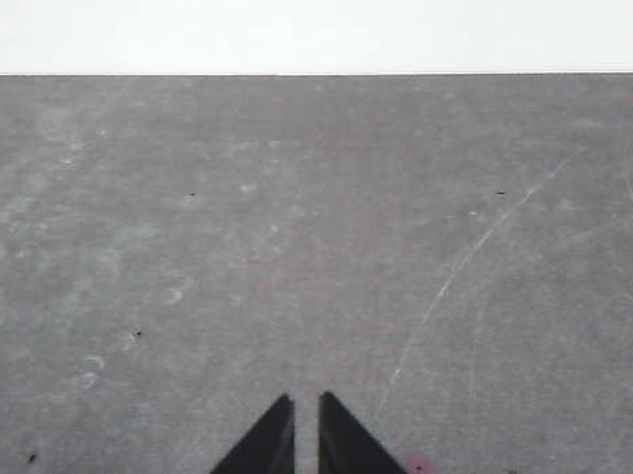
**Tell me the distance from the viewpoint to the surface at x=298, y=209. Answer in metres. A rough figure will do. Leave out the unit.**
0.44

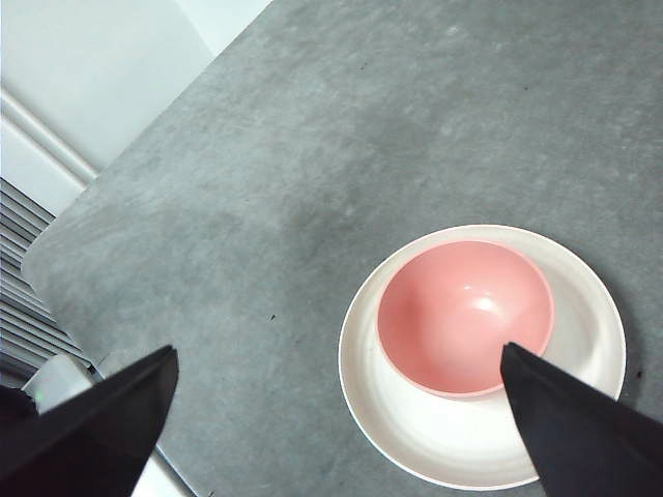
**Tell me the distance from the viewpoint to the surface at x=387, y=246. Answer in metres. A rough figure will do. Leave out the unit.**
0.45

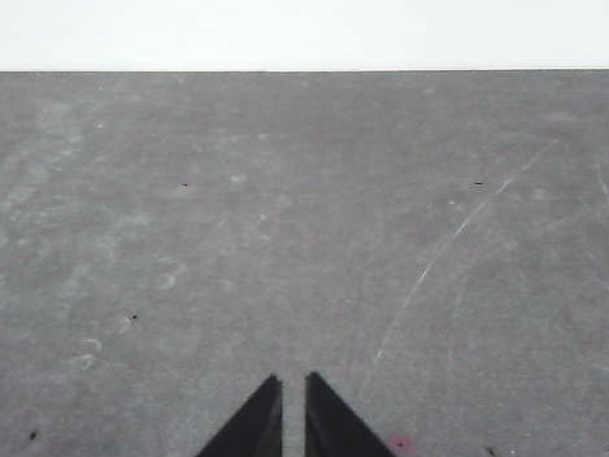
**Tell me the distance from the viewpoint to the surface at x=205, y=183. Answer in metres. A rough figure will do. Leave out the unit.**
0.46

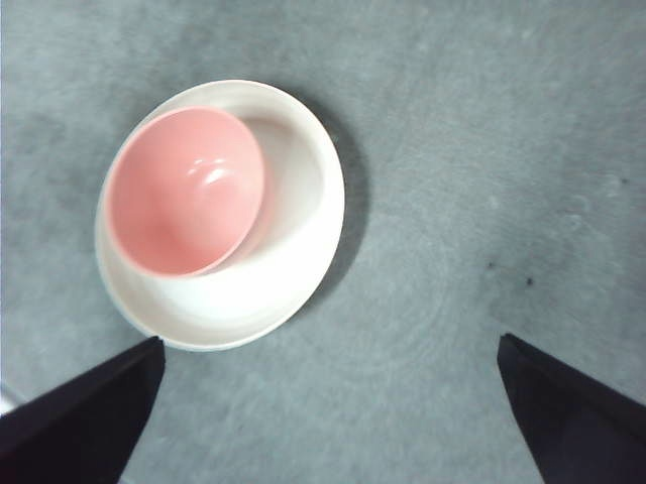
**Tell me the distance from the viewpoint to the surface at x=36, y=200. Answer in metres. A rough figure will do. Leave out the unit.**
0.42

